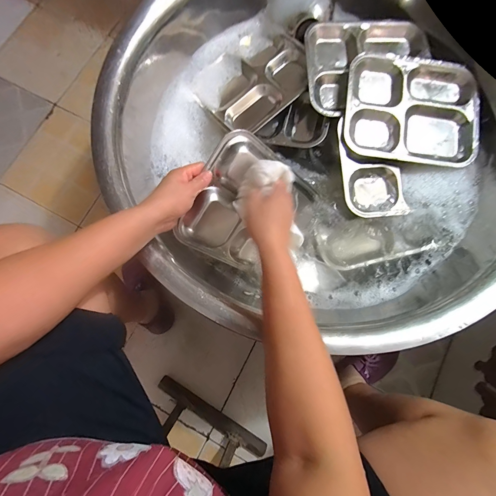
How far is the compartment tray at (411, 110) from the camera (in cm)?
53.6
